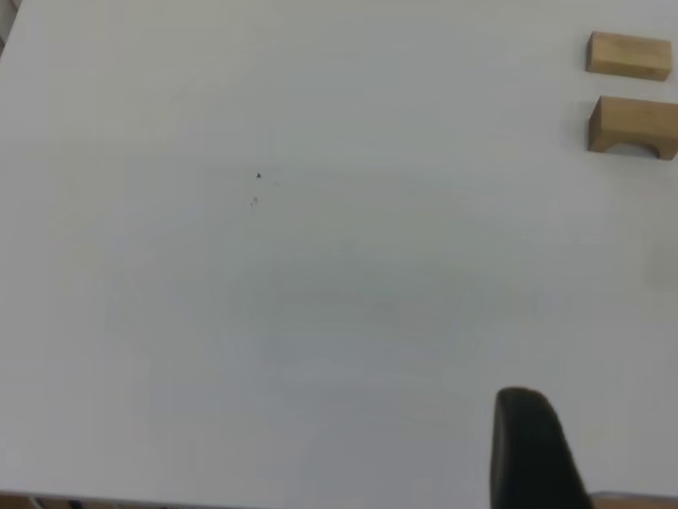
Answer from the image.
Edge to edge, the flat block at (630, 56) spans 3 centimetres.
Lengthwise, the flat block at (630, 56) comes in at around 6 centimetres.
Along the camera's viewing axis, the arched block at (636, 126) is 53 centimetres out.
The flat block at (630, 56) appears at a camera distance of 57 centimetres.
